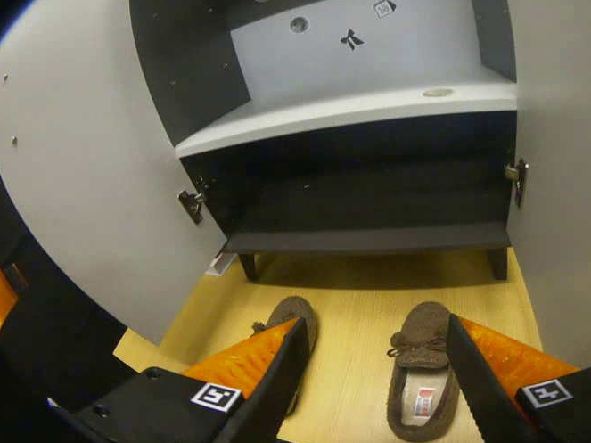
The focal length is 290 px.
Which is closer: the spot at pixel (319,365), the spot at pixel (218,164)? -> the spot at pixel (319,365)
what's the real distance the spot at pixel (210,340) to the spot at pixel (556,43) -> 65.6 cm
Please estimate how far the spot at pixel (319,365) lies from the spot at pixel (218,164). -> 41.4 cm
